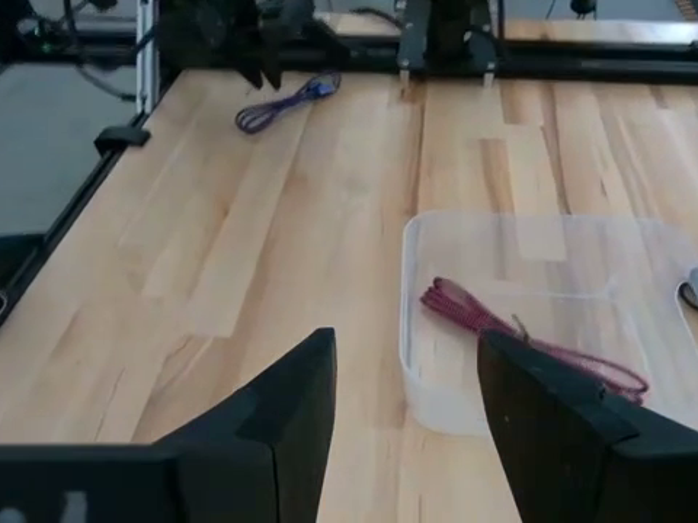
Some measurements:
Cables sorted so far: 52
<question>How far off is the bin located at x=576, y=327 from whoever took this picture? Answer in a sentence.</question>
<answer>The z-distance from the camera to the bin located at x=576, y=327 is 36.3 cm.</answer>
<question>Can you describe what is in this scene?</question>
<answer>Two dark gripper jaws reach over a light wooden tabletop. A clear plastic container holds a reddish bundled cord, and a blue-purple bundled cable lies on the wood farther back. Dark bars and equipment run along the far edge of the table.</answer>
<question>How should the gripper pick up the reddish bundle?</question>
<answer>Close the jaws gently around the thick, gathered part of the bundle so that it stays together when lifted.</answer>
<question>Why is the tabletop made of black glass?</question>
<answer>The tabletop isn't black glass; it has a light wood surface with visible grain.</answer>
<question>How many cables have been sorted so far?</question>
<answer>52 cables</answer>
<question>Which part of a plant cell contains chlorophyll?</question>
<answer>The chloroplasts</answer>
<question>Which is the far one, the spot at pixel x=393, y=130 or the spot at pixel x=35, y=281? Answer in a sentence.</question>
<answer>Of the spot at pixel x=393, y=130 and the spot at pixel x=35, y=281, the one farther from the camera is the spot at pixel x=393, y=130.</answer>
